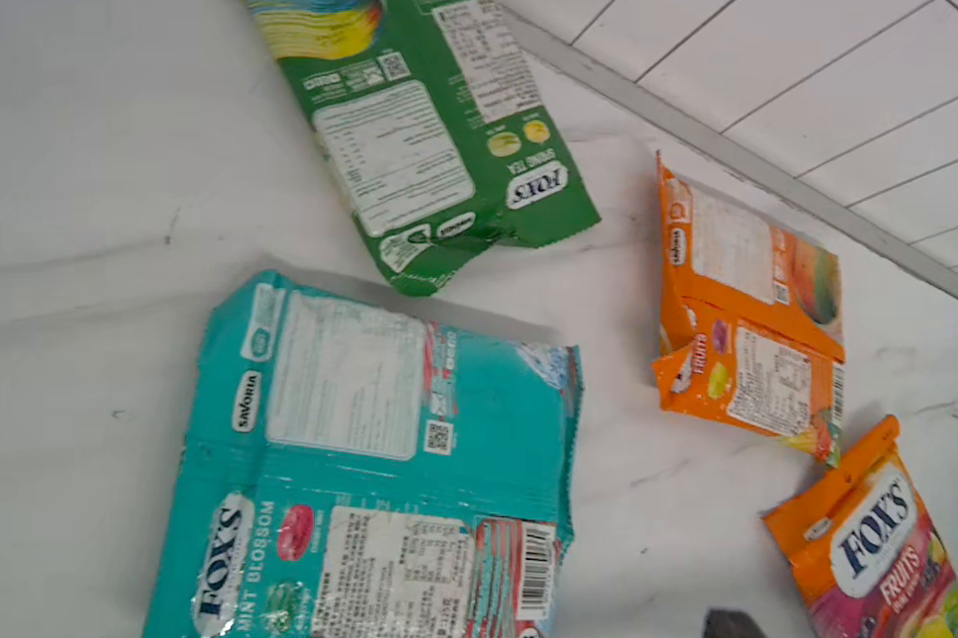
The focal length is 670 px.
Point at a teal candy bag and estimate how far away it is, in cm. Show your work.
Position in the image: (371, 512)
Edge pixels: (180, 468), (564, 548)
Size in pixels = √((564 - 180)² + (548 - 468)²) = 392 px
Real size ≈ 16.7 cm
Distance = focal length × real size / size in pixels = 670 × 16.7 / 392 = 28.5 cm
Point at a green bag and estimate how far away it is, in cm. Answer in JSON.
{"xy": [371, 5], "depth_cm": 31.6}
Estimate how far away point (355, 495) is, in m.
0.265
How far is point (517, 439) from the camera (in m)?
0.305
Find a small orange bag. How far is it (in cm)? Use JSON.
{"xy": [747, 368], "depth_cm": 37.2}
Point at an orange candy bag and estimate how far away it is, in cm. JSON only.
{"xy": [893, 615], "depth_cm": 38.9}
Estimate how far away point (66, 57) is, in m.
0.264
